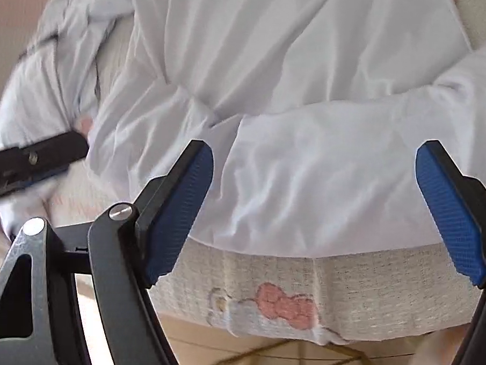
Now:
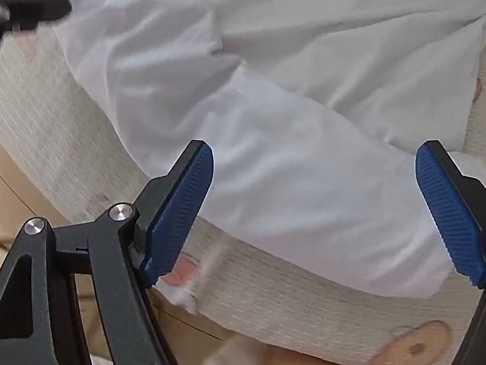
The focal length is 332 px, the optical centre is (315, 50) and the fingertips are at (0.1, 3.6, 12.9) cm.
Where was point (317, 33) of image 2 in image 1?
[284, 50]
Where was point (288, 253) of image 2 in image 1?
[367, 244]
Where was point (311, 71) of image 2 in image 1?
[295, 84]
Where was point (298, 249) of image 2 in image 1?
[369, 236]
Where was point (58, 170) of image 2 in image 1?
[173, 291]
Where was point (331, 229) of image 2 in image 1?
[377, 203]
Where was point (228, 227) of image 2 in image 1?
[305, 252]
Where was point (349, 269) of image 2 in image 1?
[422, 223]
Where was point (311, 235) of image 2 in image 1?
[366, 219]
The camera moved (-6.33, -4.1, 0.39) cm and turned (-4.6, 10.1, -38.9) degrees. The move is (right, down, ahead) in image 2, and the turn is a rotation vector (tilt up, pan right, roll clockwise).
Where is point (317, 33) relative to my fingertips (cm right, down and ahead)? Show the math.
In image 1: (284, 50)
Lens distortion: small
Corrected for the turn = (284, 50) rotated by (4.6, -10.1, 38.9) degrees = (244, -15)
Disparity in x = 244 - 317 = -73 px
Pixels from centre = 244 - 315 = -71 px
Depth = (focal length · move right - pixels from centre · move ahead) / disparity = (332 · (-6.33) - (-71) · 0.39) / (-73) = (-2101.56 - (-27.69)) / (-73) = -2073.87 / (-73) = 28.4 cm
Right of the camera = (x - centre x) · depth / focal length = (317 - 315) · 28.4 / 332 = 0.2 cm
Down from the camera = (y - centre y) · depth / focal length = (33 - 50) · 28.4 / 332 = -1.5 cm
From the fingertips = (right, down, depth) - fingertips = (0.2, -1.5, 28.4) - (0.1, 3.6, 12.9) = (0.1, -5.1, 15.5) cm
Is that point where the fingertips would close? no
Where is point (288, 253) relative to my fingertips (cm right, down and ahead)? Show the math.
In image 1: (367, 244)
Lens distortion: too large to triangulate
Estimated depth ≈ 18.6 cm
Right of the camera ≈ -1.8 cm
Down from the camera ≈ 13.2 cm
From the fingertips = (right, down, depth) - fingertips = (-1.8, 13.2, 18.6) - (0.1, 3.6, 12.9) = (-1.9, 9.6, 5.7) cm
Is that point where the fingertips would close? no
